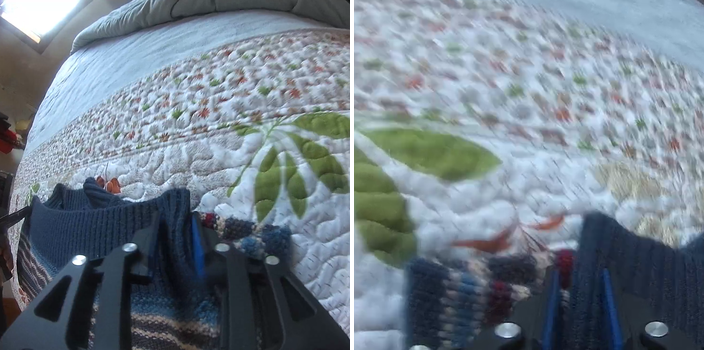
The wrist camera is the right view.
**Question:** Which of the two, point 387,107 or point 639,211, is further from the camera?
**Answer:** point 639,211

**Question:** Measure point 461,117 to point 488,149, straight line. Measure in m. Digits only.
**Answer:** 0.027

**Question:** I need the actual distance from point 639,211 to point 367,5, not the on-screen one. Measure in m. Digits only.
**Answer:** 0.269

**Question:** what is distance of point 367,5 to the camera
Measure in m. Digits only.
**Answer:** 0.188

